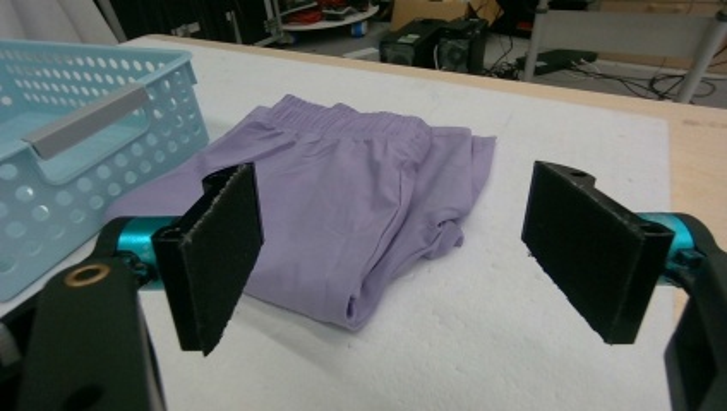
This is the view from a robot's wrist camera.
Input: Of pixel (624, 62) and pixel (383, 379), is the latter farther from the camera? Return a boolean.
Output: false
Input: How far from the camera would you say pixel (407, 122) is (centimetres)? Round it.
Output: about 30 centimeters
Input: How far is the basket wall at (54, 196) from me, looking through this camera (centimetres)? Round it.
Output: about 23 centimeters
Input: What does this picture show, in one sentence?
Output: It shows a gripper's open jaws in front of a purple piece of clothing on a white-topped table, with a light blue basket beside it.
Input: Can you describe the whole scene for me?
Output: A purple garment with an elastic waistband lies on a white surface, between the two black-padded jaws of a gripper. A light blue plastic basket with round holes and a grey handle stands on the left. Behind the table there is a cluttered area with cables and dark equipment on the floor.
Input: What's the camera's distance to the shorts at (350, 196) (centimetres)? Round it.
Output: about 24 centimeters
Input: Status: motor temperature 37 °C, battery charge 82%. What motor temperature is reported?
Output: The reported motor temperature is 37 °C.
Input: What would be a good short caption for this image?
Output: Purple garment between gripper jaws
